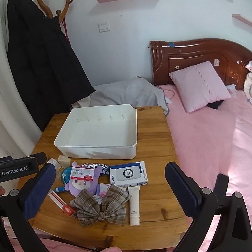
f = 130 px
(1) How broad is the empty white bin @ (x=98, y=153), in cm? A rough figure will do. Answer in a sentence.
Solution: The breadth of the empty white bin @ (x=98, y=153) is about 34 cm.
